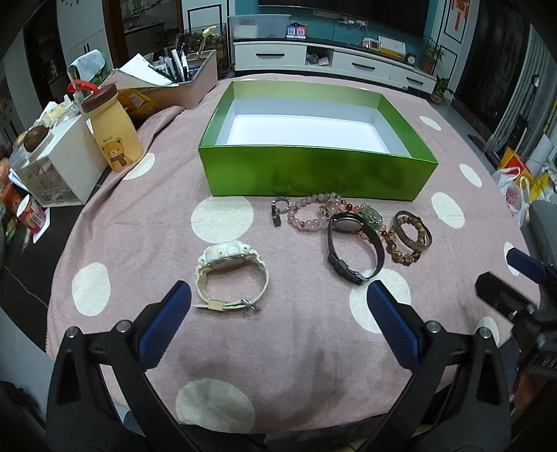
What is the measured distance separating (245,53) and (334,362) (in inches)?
76.46

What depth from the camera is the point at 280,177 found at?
0.744 feet

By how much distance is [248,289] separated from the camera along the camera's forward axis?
19.0 centimetres

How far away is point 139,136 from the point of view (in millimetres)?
320

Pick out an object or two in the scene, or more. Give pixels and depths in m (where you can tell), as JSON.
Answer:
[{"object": "empty green cardboard box", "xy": [313, 177], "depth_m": 0.227}, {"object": "white plastic watch", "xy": [232, 275], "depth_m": 0.197}, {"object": "bead bracelets", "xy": [313, 216]}]

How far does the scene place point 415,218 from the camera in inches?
9.32

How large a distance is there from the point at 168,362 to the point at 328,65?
208.3 centimetres

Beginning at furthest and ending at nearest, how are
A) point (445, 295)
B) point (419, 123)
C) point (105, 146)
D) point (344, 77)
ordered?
point (344, 77), point (419, 123), point (105, 146), point (445, 295)

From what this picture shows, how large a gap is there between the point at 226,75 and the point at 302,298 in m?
2.036

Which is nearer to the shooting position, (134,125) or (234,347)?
(234,347)

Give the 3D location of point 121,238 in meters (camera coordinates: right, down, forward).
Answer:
(-0.193, 0.022, 0.211)

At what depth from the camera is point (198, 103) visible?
1.297 ft

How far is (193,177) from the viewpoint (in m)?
0.269

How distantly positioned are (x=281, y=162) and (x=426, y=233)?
0.204 metres

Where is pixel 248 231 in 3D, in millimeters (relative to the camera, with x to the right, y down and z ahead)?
(-32, 12, 225)

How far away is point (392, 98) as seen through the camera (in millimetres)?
486

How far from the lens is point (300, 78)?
49.0 cm

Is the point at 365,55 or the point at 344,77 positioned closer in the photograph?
the point at 365,55
